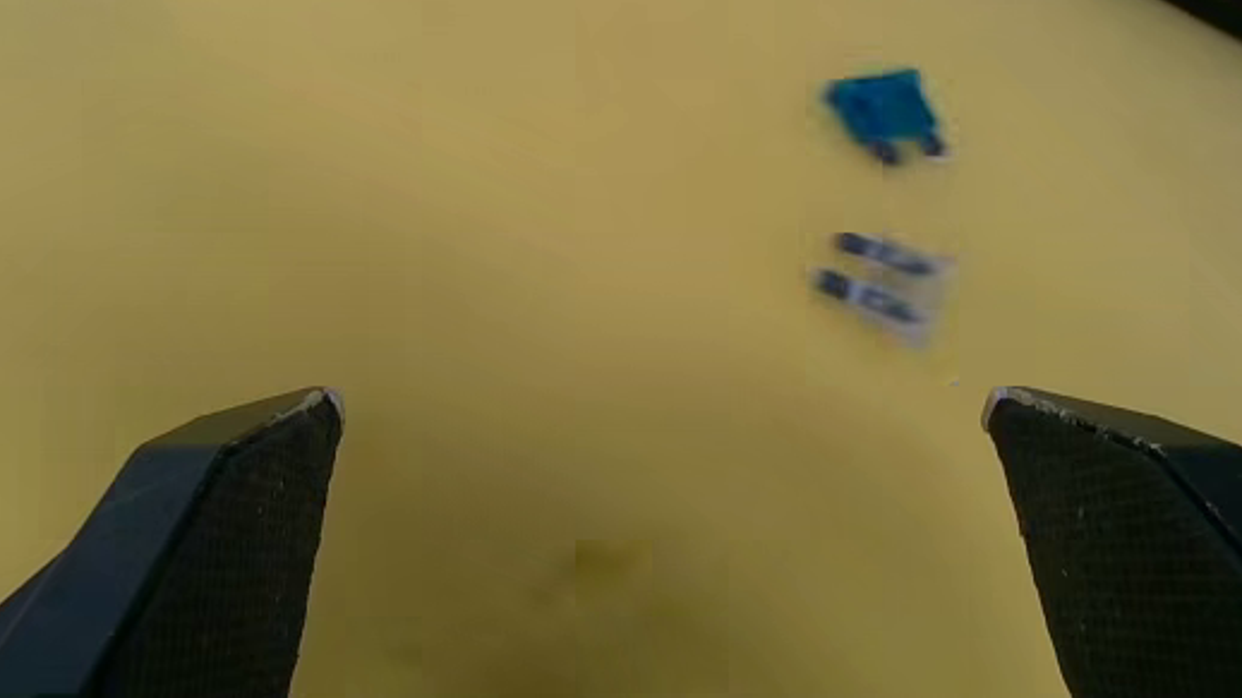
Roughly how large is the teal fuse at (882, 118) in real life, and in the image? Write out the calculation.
Actual size ≈ 1.7 cm
Endpoints: (842, 126), (934, 110)
Apparent size = √((934 - 842)² + (126 - 110)²) = 93 px
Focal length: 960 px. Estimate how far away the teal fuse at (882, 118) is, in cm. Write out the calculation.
Distance = focal length × actual size / apparent size = 960 × 1.7 / 93 = 17.5 cm
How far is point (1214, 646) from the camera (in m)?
0.07
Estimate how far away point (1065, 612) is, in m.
0.09
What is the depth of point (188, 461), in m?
0.07
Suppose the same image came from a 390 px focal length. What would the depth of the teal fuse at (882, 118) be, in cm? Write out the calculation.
Distance = focal length × actual size / apparent size = 390 × 1.7 / 93 = 7.1 cm
